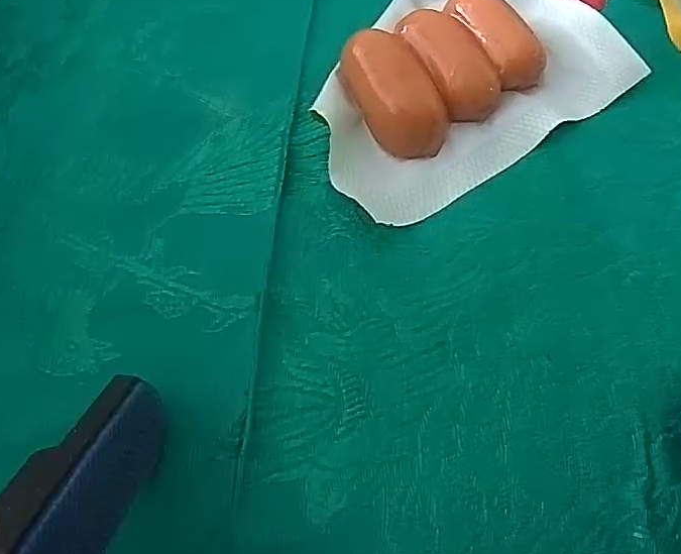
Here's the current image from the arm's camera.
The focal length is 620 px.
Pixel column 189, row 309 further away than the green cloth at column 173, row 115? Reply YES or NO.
NO
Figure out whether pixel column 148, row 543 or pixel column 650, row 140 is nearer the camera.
pixel column 148, row 543
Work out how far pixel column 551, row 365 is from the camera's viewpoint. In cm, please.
12.0
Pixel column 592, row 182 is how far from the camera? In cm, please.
14.2
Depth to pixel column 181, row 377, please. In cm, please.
12.9
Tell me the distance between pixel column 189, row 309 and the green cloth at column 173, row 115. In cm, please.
6.3
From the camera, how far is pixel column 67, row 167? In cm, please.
16.4
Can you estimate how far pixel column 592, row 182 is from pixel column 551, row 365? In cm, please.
5.0
